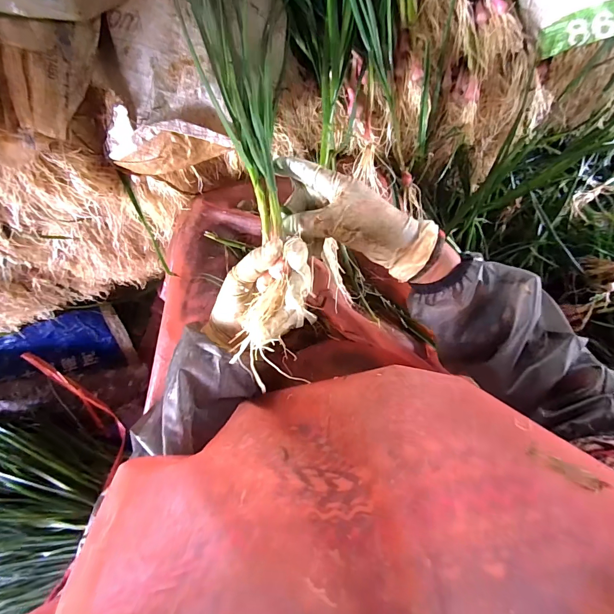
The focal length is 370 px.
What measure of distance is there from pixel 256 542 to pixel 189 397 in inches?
6.78

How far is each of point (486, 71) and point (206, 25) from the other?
1.072 ft

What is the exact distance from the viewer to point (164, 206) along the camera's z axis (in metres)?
0.47

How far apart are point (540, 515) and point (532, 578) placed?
0.03 m

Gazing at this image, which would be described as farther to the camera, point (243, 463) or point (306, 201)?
point (306, 201)

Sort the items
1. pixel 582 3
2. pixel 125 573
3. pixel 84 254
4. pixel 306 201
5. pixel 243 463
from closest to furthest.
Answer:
pixel 125 573 < pixel 243 463 < pixel 306 201 < pixel 582 3 < pixel 84 254

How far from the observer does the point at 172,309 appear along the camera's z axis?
44.4 cm

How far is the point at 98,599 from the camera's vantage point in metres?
0.17

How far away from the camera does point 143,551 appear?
7.13 inches

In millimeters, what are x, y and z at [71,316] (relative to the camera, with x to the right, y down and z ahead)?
(-476, 15, 722)

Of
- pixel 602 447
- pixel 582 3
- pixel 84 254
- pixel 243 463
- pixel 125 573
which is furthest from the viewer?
pixel 84 254

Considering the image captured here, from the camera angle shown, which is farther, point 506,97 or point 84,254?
point 84,254

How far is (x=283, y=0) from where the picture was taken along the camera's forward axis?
39.0cm

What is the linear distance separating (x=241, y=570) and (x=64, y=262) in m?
0.55

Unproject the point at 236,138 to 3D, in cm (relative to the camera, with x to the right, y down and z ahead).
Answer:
(-7.0, -16.7, 34.2)

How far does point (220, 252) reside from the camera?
43.9 centimetres

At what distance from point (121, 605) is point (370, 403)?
0.538 feet

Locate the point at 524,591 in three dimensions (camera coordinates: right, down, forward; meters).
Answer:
(0.086, 0.112, 0.163)

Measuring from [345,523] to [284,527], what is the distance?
3.5cm

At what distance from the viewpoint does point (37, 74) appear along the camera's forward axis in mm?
367

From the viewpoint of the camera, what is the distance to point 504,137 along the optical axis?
0.49m

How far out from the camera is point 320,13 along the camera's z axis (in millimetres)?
394

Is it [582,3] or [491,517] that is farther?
[582,3]
